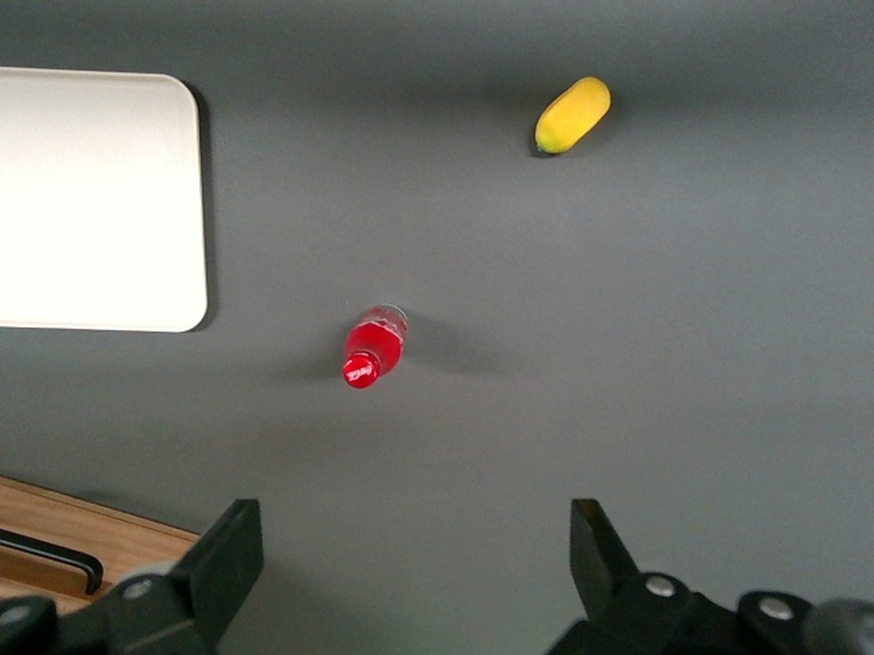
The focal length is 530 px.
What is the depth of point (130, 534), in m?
0.59
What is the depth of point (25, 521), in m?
0.57
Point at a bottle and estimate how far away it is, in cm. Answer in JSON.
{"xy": [374, 341], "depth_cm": 45.6}
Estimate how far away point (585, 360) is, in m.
0.61
